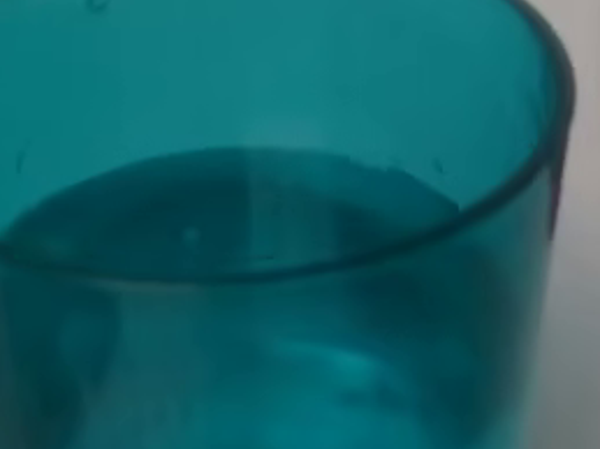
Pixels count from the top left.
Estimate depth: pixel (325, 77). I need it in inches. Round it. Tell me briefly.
The camera is separated from pixel (325, 77) by 8 in.
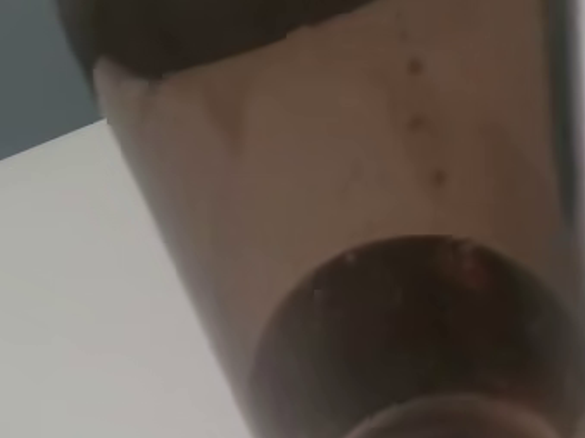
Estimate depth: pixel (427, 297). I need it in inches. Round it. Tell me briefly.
The camera is separated from pixel (427, 297) by 5 in.
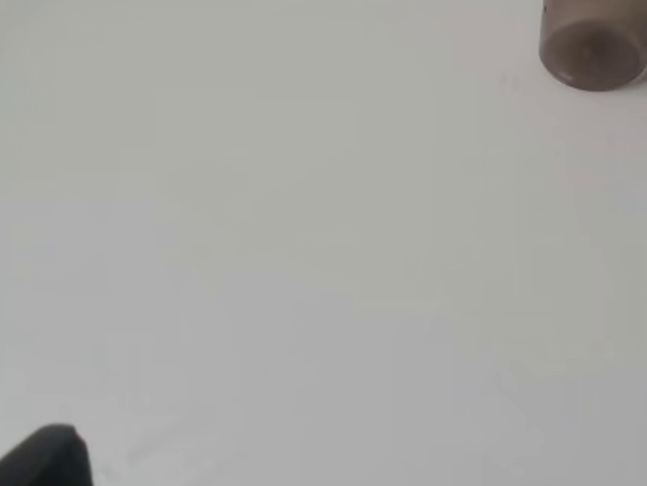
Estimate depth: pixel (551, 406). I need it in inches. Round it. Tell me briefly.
The camera is separated from pixel (551, 406) by 16 in.
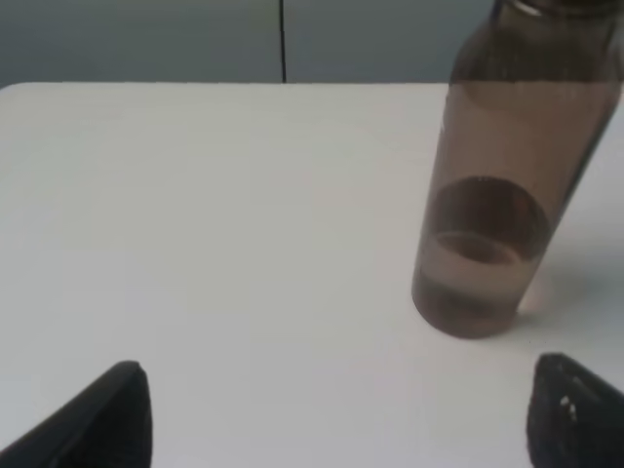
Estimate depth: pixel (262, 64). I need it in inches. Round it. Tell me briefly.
The camera is separated from pixel (262, 64) by 26 in.
